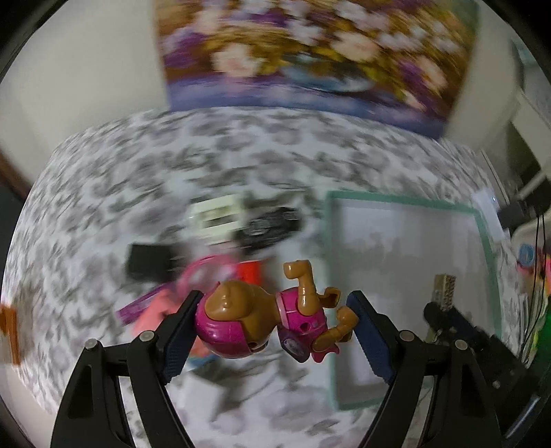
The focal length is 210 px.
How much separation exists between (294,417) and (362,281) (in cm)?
16.7

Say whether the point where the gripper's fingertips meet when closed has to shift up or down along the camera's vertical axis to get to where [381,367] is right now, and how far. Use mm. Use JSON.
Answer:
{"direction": "down", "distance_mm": 18}

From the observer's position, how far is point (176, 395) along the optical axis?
16.3 cm

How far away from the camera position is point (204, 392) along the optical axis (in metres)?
0.168

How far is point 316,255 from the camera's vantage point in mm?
232

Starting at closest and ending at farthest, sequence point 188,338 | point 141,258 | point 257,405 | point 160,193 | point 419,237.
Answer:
point 188,338 → point 257,405 → point 141,258 → point 419,237 → point 160,193

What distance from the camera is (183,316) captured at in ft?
0.278

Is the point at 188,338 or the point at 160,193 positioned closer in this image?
the point at 188,338

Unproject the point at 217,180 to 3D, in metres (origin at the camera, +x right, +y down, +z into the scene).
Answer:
(-0.074, -0.073, 0.260)

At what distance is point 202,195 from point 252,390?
0.773ft

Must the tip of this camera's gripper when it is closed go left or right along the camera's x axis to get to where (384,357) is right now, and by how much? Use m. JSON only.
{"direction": "right", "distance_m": 0.043}

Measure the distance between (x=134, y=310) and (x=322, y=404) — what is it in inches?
8.97

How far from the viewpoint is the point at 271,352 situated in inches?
7.47

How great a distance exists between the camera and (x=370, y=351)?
0.077 meters

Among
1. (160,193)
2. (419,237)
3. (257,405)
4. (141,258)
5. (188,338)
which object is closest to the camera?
(188,338)

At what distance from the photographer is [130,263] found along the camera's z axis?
193 millimetres

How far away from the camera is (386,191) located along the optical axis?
27.0 centimetres

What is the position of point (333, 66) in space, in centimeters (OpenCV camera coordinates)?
(10.1, -29.1, 26.5)

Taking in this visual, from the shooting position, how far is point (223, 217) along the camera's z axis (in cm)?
20.4

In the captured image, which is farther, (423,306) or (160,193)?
(160,193)

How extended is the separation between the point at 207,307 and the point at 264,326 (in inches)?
1.06

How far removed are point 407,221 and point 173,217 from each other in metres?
0.311

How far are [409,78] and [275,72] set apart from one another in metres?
0.249

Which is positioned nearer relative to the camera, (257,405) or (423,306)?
(257,405)

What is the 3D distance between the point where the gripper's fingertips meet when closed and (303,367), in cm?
11.4

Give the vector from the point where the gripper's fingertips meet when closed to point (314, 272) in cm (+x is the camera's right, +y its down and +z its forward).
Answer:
(4.4, 0.4, 9.4)

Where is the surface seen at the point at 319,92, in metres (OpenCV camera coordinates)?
(0.081, -0.262, 0.313)
